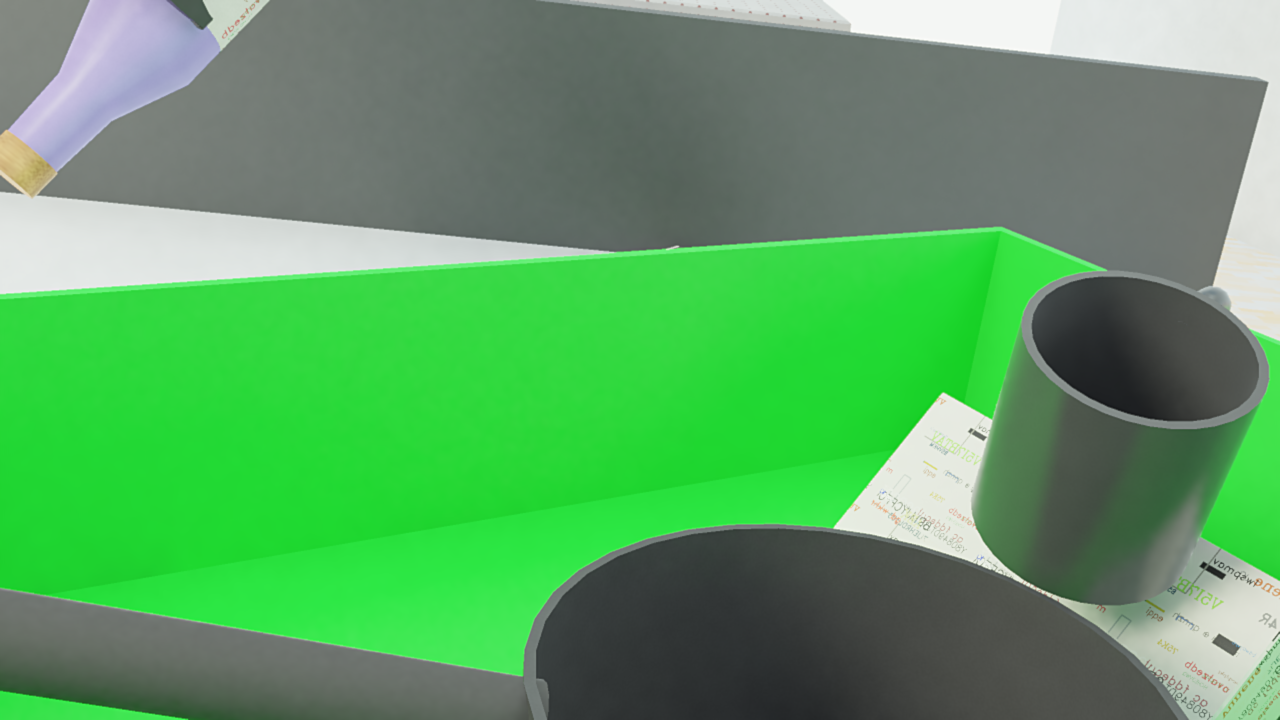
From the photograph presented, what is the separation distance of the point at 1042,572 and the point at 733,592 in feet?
0.329

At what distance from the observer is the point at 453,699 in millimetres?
330

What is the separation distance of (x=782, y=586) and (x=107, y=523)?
0.257m

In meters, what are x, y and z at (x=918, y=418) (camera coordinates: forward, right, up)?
(0.737, 0.146, -0.031)

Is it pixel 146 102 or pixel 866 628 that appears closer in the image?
pixel 866 628

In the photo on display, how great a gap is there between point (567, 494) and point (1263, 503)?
0.301 metres

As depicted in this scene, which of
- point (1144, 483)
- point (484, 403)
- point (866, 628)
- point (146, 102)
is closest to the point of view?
point (1144, 483)

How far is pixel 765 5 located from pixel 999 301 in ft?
4.850

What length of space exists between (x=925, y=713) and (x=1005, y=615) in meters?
0.046

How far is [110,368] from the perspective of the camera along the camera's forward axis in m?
0.502

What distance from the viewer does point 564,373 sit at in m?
0.607

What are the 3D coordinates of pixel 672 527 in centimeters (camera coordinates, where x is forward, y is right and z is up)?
(62.7, 1.4, -7.5)

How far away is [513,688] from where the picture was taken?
0.337 metres

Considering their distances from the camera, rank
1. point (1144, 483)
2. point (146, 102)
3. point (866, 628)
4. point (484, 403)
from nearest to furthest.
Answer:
point (1144, 483), point (866, 628), point (484, 403), point (146, 102)

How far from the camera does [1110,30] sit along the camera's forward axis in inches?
204.34

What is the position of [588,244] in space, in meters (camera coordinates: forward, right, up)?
(1.016, -0.037, 0.083)

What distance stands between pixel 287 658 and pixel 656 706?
0.149 metres

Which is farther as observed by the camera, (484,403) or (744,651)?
(484,403)

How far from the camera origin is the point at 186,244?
36.42 inches

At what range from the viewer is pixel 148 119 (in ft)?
3.185

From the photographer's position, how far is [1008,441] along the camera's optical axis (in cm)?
43.9

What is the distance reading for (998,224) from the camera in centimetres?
102.3

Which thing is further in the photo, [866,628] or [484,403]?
[484,403]
